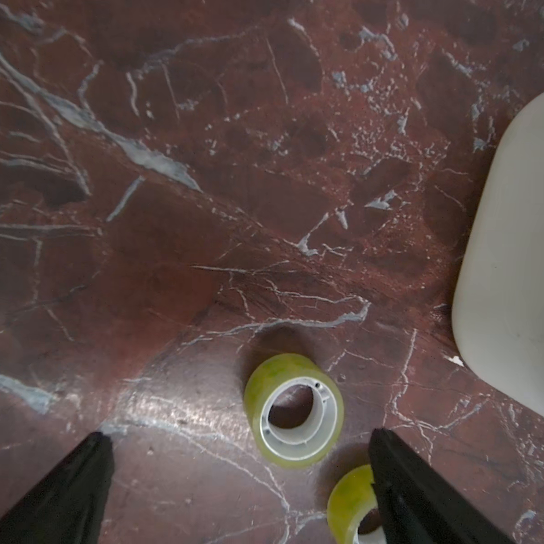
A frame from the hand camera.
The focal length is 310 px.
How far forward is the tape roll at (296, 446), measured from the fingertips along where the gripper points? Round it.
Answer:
In the gripper's forward direction, the gap from the tips to the tape roll at (296, 446) measures 1 inch.
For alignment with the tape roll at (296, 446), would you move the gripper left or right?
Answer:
Horizontally, the tape roll at (296, 446) is offset from the gripper to the right.
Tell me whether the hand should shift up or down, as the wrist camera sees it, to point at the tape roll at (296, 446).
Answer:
Per the wrist feed, pointing the jaws at the tape roll at (296, 446) needs a move down.
